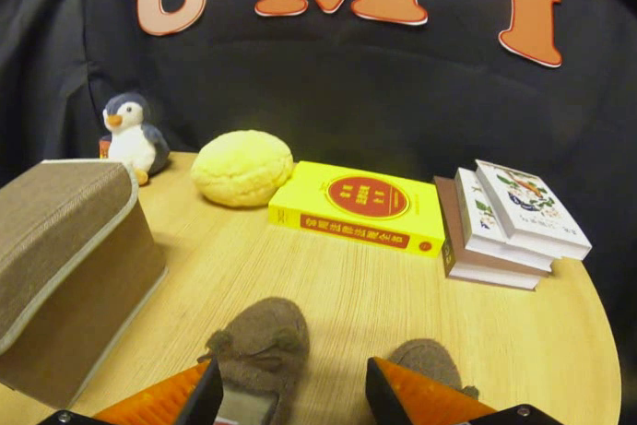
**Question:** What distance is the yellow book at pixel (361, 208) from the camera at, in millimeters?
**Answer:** I'd estimate 453 millimeters.

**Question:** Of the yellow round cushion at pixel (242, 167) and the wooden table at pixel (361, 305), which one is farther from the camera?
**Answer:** I'd go with the yellow round cushion.

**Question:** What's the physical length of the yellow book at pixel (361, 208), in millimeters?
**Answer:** My estimate is 270 millimeters.

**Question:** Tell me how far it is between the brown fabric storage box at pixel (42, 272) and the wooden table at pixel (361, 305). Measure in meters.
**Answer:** 0.339 meters

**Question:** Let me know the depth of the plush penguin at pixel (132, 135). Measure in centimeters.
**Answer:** 52.1 centimeters.

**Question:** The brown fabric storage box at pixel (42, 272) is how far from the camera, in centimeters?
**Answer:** Maybe 18.8 centimeters.

